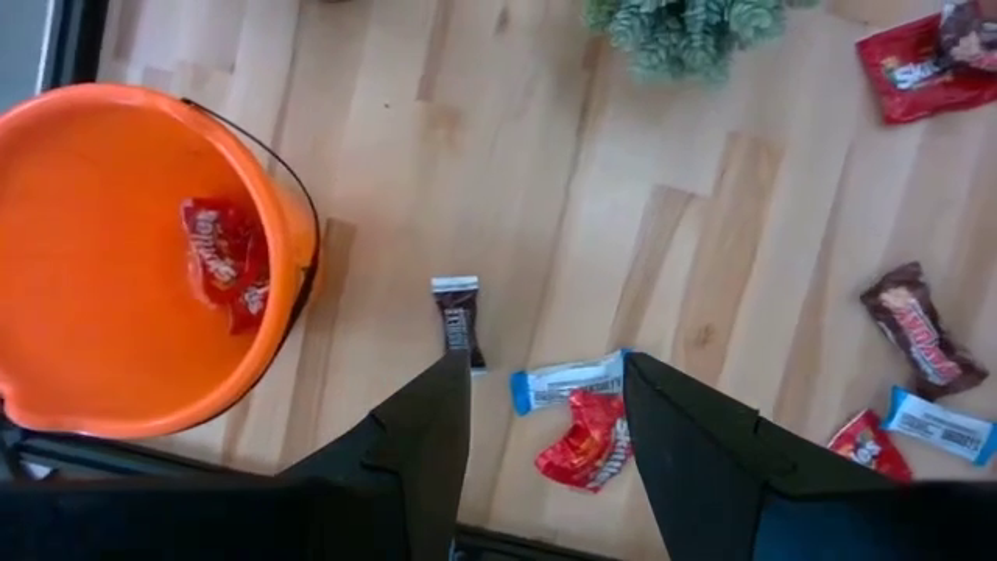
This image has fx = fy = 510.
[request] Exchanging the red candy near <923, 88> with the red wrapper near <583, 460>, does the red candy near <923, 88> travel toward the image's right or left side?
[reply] left
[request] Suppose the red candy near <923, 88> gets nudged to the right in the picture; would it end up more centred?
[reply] no
